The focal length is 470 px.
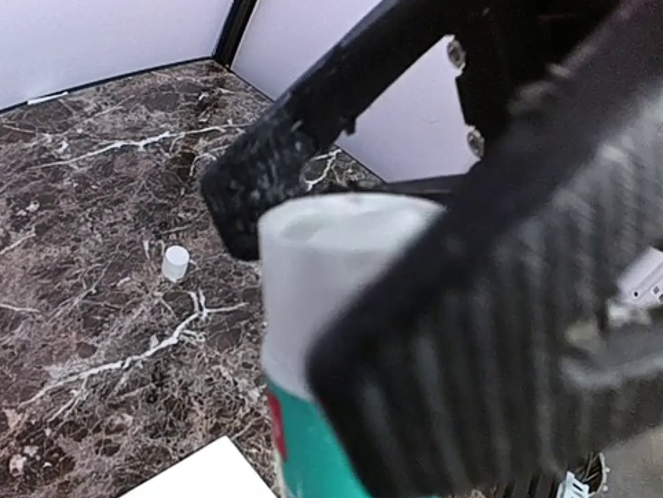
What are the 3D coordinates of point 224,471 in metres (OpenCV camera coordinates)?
(-0.082, 0.167, 0.324)

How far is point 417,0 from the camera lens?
8.1 cm

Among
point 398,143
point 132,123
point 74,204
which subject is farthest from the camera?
point 398,143

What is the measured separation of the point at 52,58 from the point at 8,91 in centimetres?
7.5

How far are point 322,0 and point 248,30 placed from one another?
0.17m

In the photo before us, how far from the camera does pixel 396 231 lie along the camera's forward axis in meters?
0.04

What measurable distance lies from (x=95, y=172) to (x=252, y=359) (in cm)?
27.4

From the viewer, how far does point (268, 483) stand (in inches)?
13.15

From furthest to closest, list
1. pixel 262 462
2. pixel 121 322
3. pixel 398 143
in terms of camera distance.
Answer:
pixel 398 143 → pixel 121 322 → pixel 262 462

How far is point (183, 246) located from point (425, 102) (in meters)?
0.45

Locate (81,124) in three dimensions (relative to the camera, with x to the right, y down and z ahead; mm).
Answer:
(-313, -156, 523)

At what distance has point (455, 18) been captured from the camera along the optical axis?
8.5 cm

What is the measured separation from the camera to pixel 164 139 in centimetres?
56.9

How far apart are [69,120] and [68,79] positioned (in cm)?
10.5

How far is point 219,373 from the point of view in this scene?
0.39 metres

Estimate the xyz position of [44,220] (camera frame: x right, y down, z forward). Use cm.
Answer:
(-28.2, -2.8, 40.6)

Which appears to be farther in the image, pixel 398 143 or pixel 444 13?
pixel 398 143

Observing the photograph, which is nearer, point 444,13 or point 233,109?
point 444,13

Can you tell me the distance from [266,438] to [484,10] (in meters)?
0.35

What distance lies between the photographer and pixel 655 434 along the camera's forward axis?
57.2 cm

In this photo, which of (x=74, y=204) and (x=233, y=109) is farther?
(x=233, y=109)

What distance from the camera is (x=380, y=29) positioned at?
8.1 centimetres

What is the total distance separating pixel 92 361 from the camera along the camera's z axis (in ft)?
1.11
